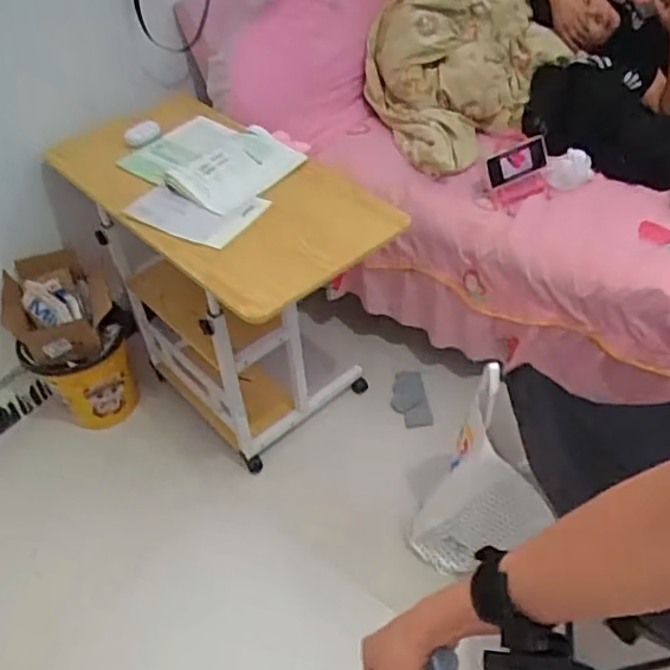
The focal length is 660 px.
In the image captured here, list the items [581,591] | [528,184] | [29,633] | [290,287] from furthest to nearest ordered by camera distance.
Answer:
[528,184] → [29,633] → [290,287] → [581,591]

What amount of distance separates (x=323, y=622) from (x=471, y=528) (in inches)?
18.44

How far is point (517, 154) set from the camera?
5.171 ft

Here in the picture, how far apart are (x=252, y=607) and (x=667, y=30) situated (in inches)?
67.31

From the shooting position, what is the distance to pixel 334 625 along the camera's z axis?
1.53 m

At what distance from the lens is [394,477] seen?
168.1 cm

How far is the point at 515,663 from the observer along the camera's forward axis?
0.45 meters

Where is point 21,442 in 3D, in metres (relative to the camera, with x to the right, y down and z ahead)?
(-0.816, 0.279, 1.729)

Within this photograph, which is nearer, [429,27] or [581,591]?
[581,591]

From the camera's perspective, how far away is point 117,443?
1.71 m

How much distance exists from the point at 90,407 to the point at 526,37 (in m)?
1.50

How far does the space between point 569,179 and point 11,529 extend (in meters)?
1.55

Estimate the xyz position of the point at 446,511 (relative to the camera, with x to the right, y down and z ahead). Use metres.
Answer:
(0.222, 0.351, 1.318)

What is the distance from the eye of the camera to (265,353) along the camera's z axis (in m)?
1.56

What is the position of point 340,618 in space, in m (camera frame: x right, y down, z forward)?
(0.012, 0.655, 1.533)

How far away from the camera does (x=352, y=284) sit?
5.918 feet

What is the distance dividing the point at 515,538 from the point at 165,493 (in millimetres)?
845

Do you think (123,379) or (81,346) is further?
(123,379)

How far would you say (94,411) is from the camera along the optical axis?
1697 millimetres

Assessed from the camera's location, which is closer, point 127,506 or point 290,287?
point 290,287

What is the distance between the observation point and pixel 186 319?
149.3 centimetres

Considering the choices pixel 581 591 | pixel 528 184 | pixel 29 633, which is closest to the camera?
pixel 581 591

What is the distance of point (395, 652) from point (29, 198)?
1491mm
